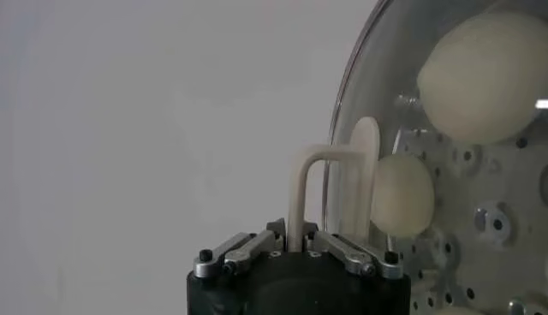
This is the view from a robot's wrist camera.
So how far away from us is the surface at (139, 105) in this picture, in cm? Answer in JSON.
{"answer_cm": 43.7}
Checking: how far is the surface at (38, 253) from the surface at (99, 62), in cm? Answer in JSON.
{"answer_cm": 34.4}
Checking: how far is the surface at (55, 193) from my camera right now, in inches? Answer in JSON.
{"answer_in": 18.1}
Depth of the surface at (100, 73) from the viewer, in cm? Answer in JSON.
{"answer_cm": 42.7}
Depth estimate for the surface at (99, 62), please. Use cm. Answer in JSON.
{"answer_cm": 42.4}
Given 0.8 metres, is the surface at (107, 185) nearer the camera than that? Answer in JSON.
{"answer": true}
